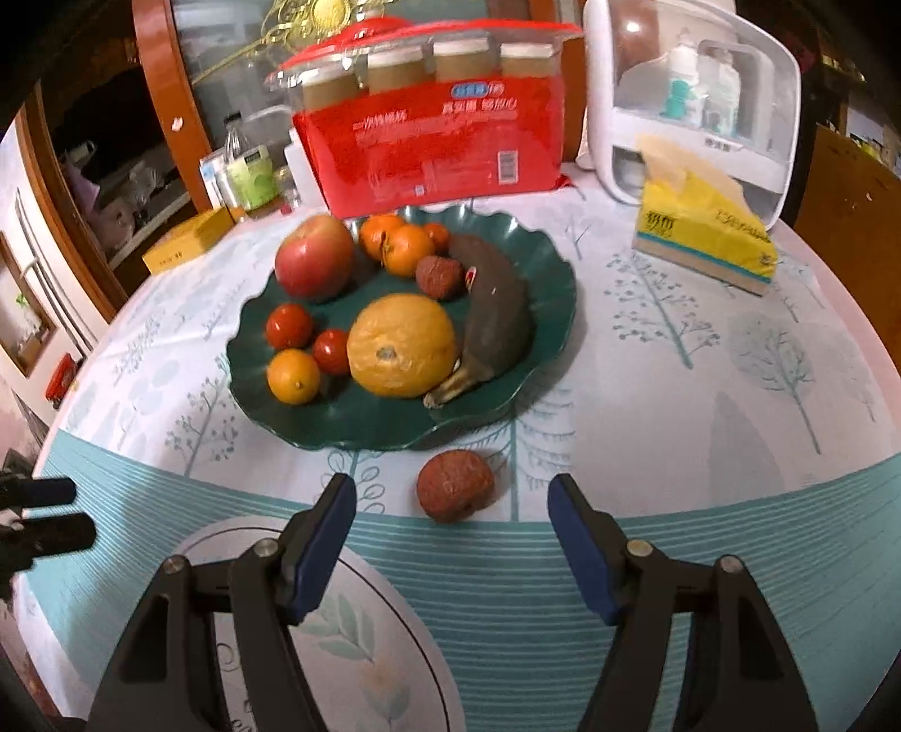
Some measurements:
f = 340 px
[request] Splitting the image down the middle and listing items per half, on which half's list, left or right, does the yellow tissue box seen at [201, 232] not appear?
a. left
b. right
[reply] b
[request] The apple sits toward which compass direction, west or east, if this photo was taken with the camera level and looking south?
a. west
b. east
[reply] b
